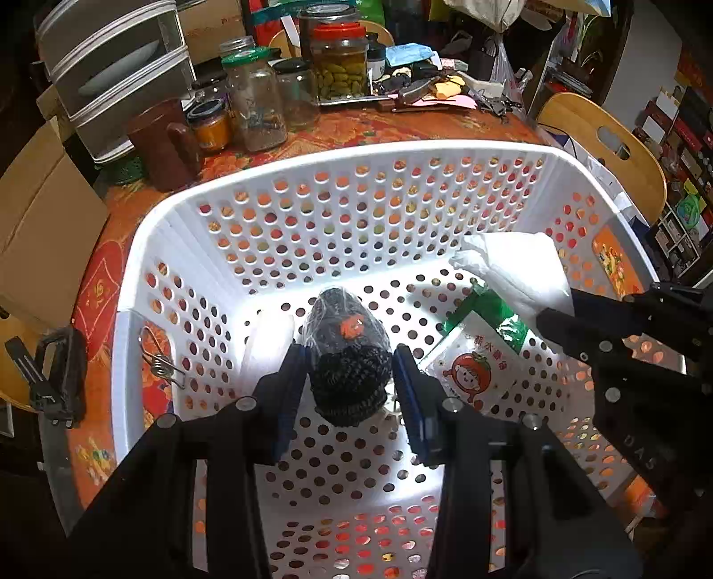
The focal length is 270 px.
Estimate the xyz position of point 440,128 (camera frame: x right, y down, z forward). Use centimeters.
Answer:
(14.4, -24.1, 36.8)

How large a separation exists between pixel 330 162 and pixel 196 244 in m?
0.094

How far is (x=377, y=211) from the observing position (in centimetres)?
18.2

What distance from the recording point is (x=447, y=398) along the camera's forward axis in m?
0.076

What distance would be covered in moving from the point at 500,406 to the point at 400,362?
13.6 centimetres

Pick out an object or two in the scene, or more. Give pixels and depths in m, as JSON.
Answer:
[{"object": "white perforated basket", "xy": [339, 156], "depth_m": 0.137}, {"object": "metal clip", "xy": [159, 360], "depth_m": 0.107}, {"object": "brown mug", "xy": [161, 143], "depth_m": 0.253}]

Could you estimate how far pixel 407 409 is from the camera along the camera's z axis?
8.3 cm

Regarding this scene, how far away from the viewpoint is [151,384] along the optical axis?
7.58 inches

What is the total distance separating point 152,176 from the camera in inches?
11.44

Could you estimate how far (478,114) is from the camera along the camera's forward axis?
1.331 feet

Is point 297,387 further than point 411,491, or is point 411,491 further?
point 411,491

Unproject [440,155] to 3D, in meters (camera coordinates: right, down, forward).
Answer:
(0.055, -0.076, 0.147)

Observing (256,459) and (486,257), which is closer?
(256,459)

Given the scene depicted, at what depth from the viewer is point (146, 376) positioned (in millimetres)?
196

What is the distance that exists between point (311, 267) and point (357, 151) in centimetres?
9.8

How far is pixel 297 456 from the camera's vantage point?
16.3 cm

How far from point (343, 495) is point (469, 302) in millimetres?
173

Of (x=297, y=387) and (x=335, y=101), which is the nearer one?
(x=297, y=387)
